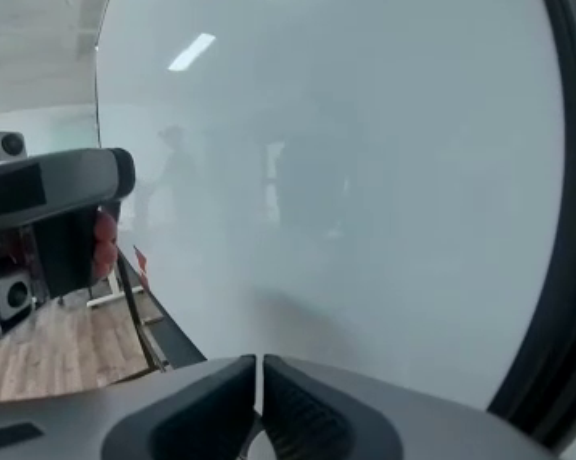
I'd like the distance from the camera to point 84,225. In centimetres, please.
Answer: 10.9 centimetres
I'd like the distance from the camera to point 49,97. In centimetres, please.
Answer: 272.2 centimetres
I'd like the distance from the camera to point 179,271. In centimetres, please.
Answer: 33.3 centimetres
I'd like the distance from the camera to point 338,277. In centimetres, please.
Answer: 14.5 centimetres
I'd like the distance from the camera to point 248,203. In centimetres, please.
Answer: 19.3 centimetres
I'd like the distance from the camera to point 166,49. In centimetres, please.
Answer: 25.3 centimetres
